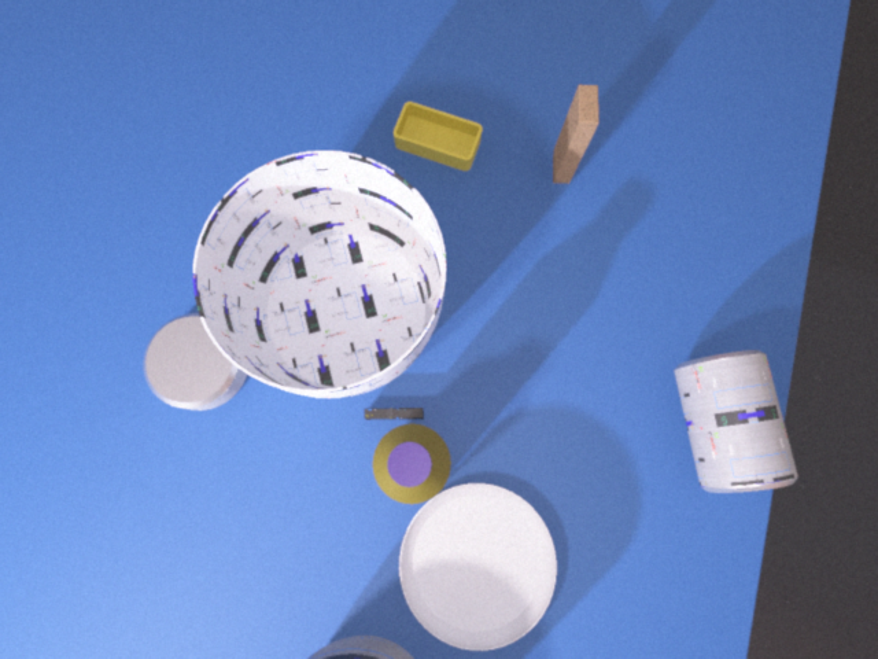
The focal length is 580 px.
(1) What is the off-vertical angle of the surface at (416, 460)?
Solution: About 90°.
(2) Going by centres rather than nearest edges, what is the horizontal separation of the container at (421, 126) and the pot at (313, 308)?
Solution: About 19.7 centimetres.
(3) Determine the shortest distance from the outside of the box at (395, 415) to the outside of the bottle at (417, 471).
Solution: About 0.8 centimetres.
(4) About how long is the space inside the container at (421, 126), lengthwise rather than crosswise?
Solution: About 7.6 centimetres.
